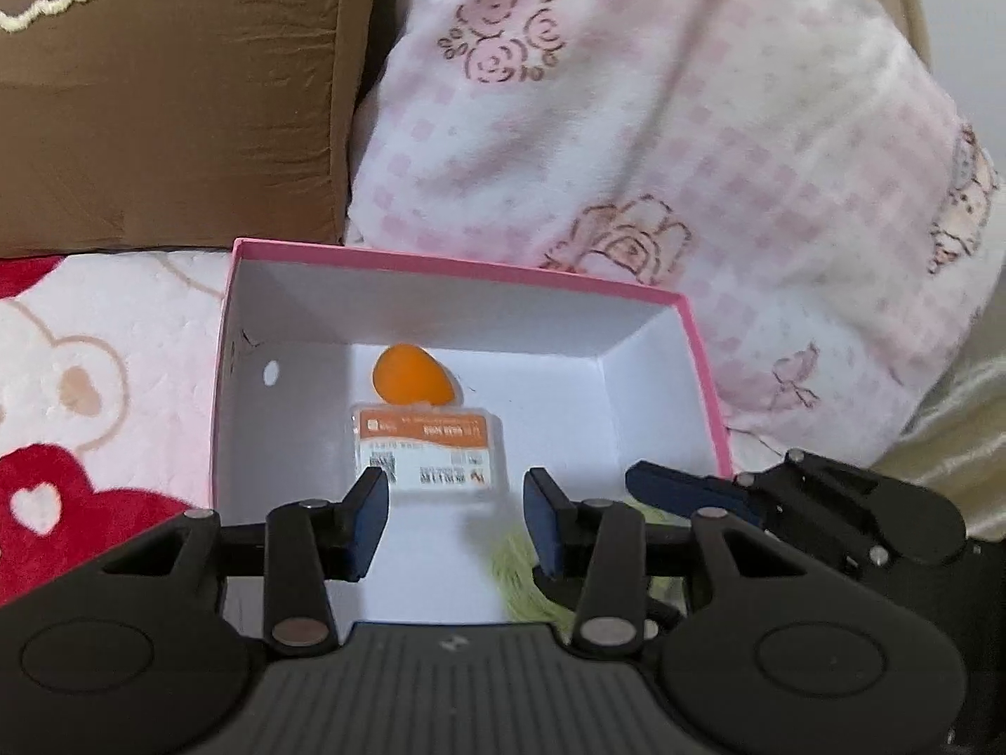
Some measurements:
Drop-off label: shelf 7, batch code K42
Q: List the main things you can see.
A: box, orange rounded object, flat rectangular pack, pale green stringy item, cushions, patterned bedding, gripper
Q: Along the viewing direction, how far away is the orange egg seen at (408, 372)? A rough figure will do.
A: The photo places the orange egg seen at (408, 372) at a depth of 32 cm.
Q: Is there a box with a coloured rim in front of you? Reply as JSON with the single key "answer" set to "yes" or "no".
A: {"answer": "yes"}
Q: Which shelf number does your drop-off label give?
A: shelf 7
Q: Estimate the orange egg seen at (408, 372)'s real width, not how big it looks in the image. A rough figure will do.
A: The real-world width of the orange egg seen at (408, 372) is close to 5 cm.
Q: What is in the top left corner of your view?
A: a brown cushion
